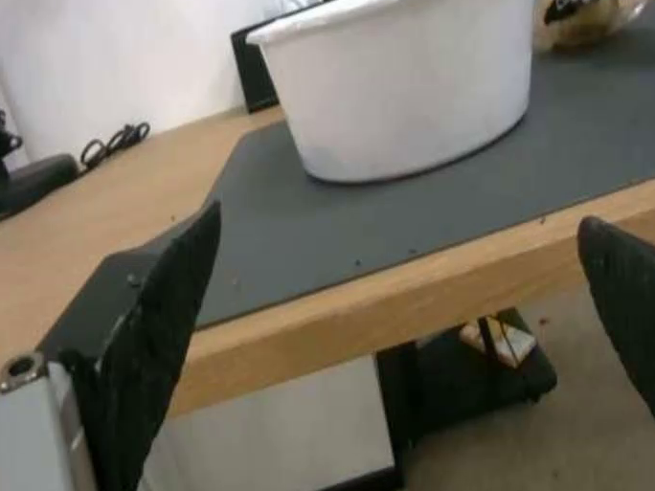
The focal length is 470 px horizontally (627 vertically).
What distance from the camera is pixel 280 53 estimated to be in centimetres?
30.8

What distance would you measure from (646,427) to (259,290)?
1134 millimetres

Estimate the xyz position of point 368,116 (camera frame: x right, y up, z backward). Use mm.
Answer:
(27, 62, -295)

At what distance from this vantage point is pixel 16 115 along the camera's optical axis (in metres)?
0.86

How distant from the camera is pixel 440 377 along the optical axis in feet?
4.17

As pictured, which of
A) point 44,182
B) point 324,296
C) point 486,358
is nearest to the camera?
point 324,296

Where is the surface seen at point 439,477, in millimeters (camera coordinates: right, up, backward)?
(270, -417, -1106)

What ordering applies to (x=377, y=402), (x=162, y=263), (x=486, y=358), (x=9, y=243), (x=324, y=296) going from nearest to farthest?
(x=162, y=263), (x=324, y=296), (x=9, y=243), (x=377, y=402), (x=486, y=358)

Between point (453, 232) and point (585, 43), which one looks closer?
point (453, 232)

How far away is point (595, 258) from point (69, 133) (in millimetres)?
940

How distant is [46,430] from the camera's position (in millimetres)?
70

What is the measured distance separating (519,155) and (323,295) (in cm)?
14.9

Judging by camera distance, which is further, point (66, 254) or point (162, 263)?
point (66, 254)

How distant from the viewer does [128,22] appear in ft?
2.69

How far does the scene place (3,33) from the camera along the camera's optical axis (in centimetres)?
82.6

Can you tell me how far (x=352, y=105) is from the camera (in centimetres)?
29.5

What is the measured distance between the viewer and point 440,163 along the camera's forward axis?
305 mm

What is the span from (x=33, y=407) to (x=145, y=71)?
0.85m

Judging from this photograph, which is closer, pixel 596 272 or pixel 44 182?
pixel 596 272

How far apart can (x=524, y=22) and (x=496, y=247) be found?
147mm

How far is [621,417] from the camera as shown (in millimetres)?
1064

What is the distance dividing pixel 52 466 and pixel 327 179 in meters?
0.28

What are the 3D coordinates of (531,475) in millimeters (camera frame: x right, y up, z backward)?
(467, -393, -1030)
